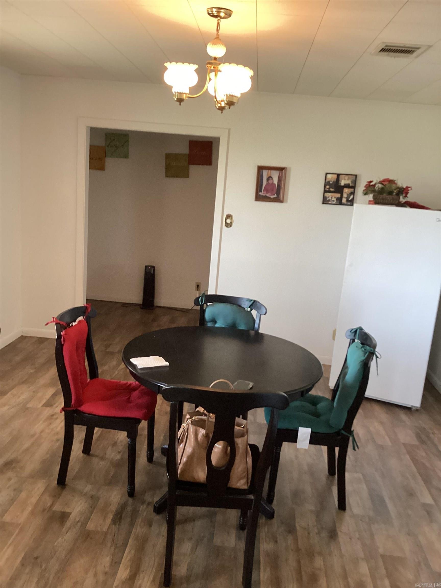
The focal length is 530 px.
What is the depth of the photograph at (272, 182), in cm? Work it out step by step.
Opposite edges: (272, 166), (269, 201)
Real span ≈ 32.2 cm
Apparent span = sqrt((272 - 269)^2 + (201 - 166)^2) = 35 px
Depth = focal length * real span / apparent span = 530 * 32.2 / 35 = 487.6 cm
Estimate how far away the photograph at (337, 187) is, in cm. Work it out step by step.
Opposite edges: (323, 189), (355, 189)
Real span ≈ 28.4 cm
Apparent span = 355 - 323 = 32 px
Depth = focal length * real span / apparent span = 530 * 28.4 / 32 = 470.4 cm
